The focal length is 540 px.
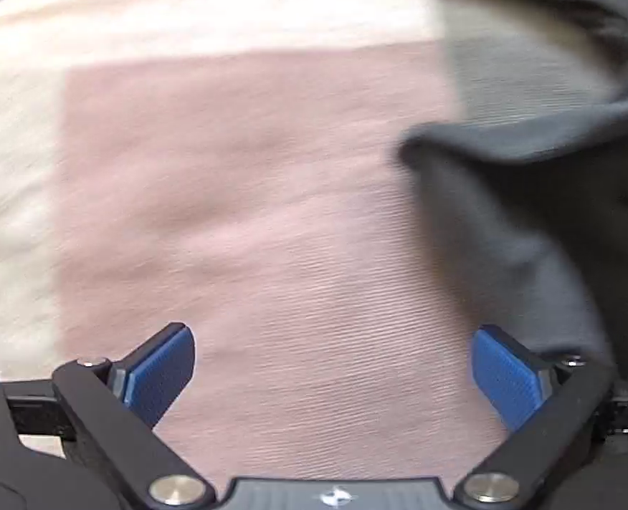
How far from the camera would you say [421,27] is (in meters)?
0.22

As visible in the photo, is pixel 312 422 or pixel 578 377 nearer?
pixel 578 377

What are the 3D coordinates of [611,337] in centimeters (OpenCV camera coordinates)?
(12.2, 3.6, 19.4)

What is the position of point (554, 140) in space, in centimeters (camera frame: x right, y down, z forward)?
(8.4, -3.9, 17.1)

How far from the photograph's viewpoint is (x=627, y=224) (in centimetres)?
19.1

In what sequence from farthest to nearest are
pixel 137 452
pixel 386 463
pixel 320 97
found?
pixel 320 97
pixel 386 463
pixel 137 452

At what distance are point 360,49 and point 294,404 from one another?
0.15 meters

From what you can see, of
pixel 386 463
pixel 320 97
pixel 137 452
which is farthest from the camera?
pixel 320 97

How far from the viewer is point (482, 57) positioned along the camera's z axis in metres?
0.22

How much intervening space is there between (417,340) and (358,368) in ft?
0.08

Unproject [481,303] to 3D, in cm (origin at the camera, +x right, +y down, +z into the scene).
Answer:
(6.3, 1.9, 19.4)

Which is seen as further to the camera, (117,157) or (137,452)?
(117,157)

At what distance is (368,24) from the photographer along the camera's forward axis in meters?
0.22

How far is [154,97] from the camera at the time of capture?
203 mm

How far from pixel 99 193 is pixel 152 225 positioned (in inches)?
1.01

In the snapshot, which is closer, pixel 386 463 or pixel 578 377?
pixel 578 377

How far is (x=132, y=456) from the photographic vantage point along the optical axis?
2.75 inches

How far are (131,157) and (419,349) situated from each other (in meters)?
0.13

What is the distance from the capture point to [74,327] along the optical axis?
0.18 metres

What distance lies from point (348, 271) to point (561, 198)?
0.09 m

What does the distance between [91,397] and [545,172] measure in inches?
6.68

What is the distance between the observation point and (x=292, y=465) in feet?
0.59

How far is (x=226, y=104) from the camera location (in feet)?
0.68
